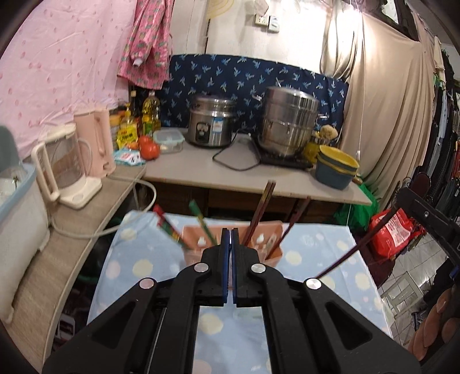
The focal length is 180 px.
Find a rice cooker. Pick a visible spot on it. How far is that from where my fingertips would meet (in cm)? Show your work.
Where the fingertips would meet: pixel (229, 232), depth ≈ 13.1 cm
Rice cooker: pixel (211, 122), depth ≈ 80.4 cm
Forward = object depth - fingertip depth = 80.4 - 13.1 = 67.3 cm
Right of the fingertips ≈ -8.9 cm
Down from the fingertips ≈ -34.0 cm
Distance = √(forward² + right² + down²) = √(67.3² + (-8.9)² + (-34.0)²) = 75.9 cm
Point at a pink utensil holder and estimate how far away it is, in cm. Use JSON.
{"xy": [258, 233], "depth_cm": 33.8}
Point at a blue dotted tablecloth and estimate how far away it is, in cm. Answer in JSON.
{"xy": [138, 264], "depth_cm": 35.1}
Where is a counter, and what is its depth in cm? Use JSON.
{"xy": [201, 170], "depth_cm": 70.3}
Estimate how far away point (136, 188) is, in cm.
71.7
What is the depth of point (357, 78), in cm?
69.0
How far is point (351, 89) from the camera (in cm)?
76.4
